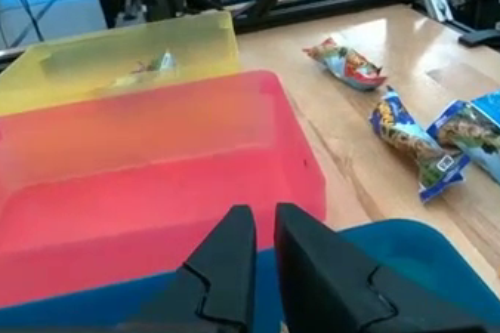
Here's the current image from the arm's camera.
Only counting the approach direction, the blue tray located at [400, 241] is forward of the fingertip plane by 3.6 in.
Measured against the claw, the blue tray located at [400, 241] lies right.
